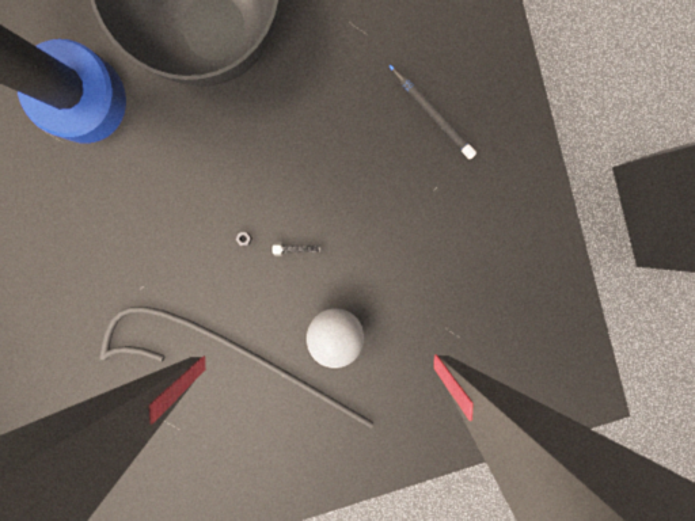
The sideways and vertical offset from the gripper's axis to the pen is 10.4 cm right and 17.7 cm up.
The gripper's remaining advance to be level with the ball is 11.5 cm.
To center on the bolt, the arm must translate left.
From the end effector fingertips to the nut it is 20.1 cm.
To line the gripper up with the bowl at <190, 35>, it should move 14.1 cm left and 25.3 cm up.
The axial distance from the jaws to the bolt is 16.3 cm.
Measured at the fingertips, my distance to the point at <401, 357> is 20.1 cm.
